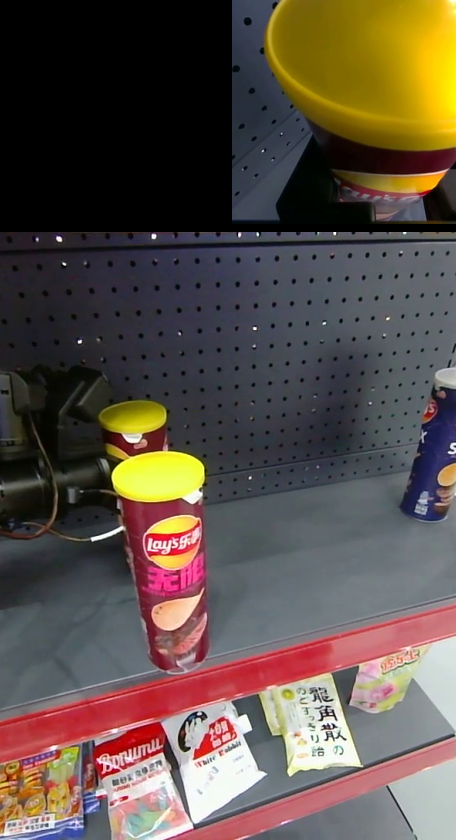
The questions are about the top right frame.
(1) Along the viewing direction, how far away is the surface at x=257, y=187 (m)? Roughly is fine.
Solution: Around 0.25 m.
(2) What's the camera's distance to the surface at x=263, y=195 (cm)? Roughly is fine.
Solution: Around 24 cm.
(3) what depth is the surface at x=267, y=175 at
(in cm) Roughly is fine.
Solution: Around 26 cm.
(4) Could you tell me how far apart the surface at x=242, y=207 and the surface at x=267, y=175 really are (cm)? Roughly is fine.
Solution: Around 4 cm.
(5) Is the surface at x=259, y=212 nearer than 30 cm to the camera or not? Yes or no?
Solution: Yes.
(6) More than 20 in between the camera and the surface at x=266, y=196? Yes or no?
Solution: No.
